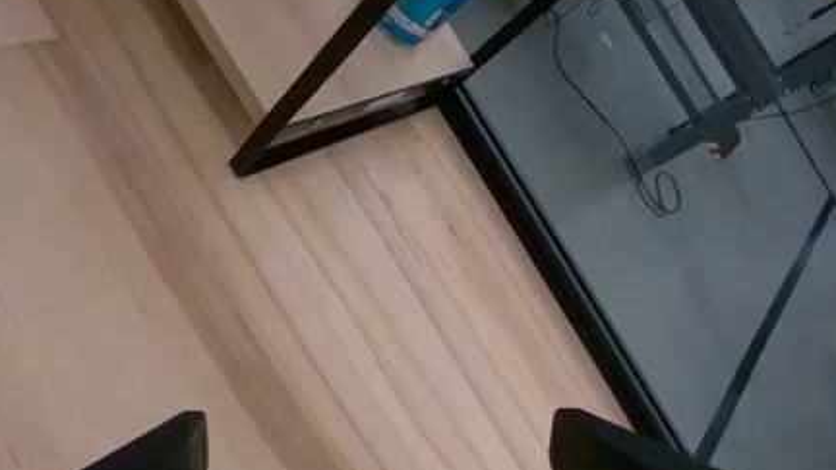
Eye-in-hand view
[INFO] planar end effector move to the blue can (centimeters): right: 4, up: 9
